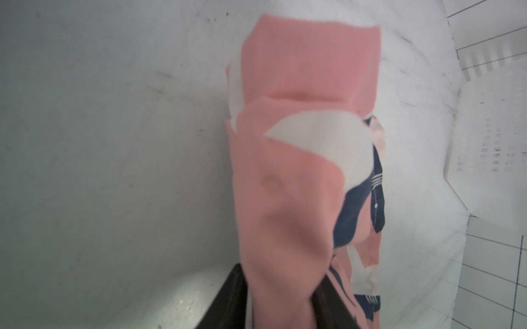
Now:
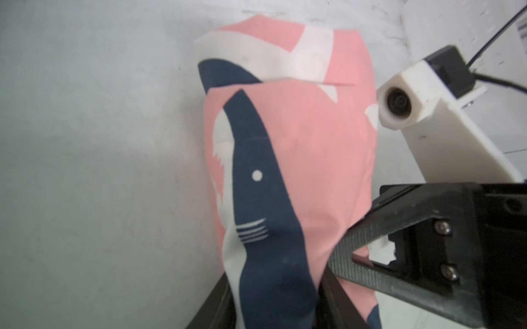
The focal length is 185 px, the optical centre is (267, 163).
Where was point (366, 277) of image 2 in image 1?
moved
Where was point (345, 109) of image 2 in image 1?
moved
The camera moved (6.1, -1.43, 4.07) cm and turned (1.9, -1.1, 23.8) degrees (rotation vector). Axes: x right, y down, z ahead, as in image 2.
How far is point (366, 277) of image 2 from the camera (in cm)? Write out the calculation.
Same point in image 1: it moved, so can't triangulate
Depth by eye ≈ 8.7 cm
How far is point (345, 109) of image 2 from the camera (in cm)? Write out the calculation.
Same point in image 1: it moved, so can't triangulate
Depth by eye ≈ 6.5 cm
